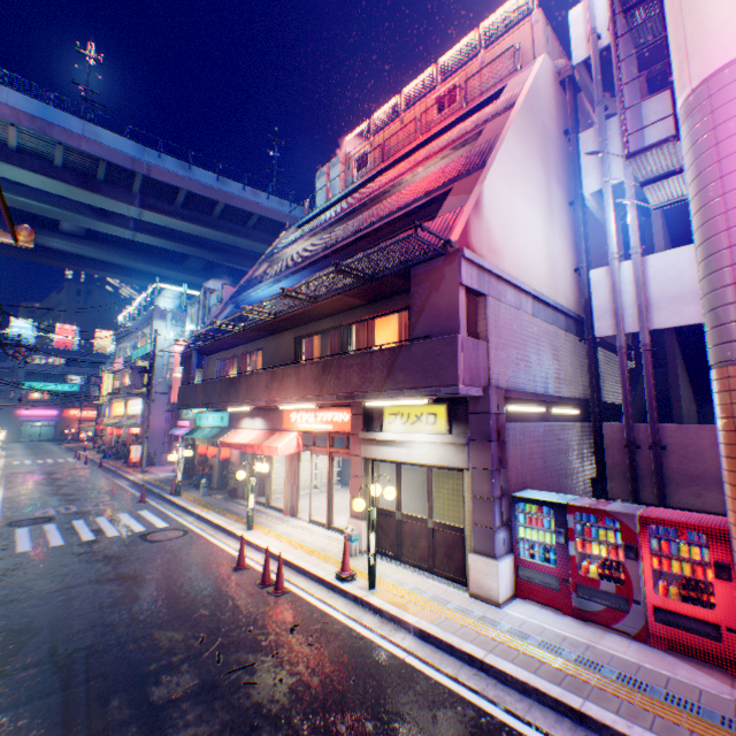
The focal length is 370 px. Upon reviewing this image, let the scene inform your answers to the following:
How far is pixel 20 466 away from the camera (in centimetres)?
2962

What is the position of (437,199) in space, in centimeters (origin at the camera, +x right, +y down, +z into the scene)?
(210, -508, 1110)

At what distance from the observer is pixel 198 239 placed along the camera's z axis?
140ft

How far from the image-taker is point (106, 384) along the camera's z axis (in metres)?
39.9

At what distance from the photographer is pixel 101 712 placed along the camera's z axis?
4887mm

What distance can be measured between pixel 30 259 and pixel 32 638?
5983 centimetres

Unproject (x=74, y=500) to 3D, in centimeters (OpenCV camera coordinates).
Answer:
(-1387, 627, 1738)

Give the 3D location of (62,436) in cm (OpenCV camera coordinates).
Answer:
(-5326, 1193, 6419)

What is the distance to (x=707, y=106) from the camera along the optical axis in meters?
5.78

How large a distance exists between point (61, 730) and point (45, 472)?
96.7 feet

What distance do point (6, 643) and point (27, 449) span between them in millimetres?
54055

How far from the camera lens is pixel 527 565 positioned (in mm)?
7539

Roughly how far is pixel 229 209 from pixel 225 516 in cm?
3321

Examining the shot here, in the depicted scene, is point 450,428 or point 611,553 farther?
point 450,428

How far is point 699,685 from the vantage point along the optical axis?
5.14m

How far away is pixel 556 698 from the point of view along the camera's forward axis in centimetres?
492

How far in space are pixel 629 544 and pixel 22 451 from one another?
58085 millimetres

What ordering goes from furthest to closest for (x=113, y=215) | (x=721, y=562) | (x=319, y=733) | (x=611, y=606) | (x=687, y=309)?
(x=113, y=215)
(x=687, y=309)
(x=611, y=606)
(x=721, y=562)
(x=319, y=733)

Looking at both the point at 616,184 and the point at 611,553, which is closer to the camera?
the point at 611,553

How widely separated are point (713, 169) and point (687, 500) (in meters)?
7.69

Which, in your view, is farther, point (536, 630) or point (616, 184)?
point (616, 184)

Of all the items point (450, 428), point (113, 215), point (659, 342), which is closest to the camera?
point (450, 428)

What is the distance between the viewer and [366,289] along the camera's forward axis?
33.9 ft
